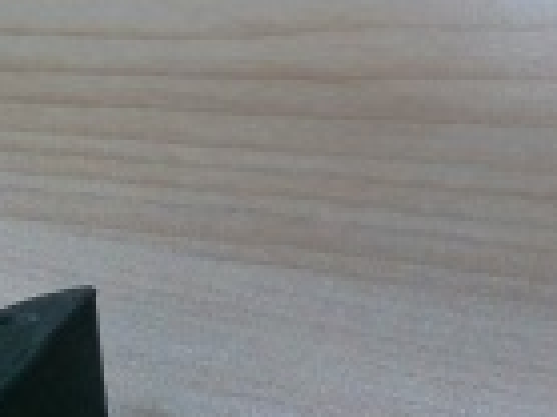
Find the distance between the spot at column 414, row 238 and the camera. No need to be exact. 12 centimetres
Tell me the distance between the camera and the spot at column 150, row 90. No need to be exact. 14 centimetres
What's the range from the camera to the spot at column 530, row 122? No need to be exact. 13 centimetres
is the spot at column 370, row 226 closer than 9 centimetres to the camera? no
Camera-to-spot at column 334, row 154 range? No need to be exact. 13 centimetres
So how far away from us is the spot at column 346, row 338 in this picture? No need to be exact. 11 centimetres
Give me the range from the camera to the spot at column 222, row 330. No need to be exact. 12 centimetres
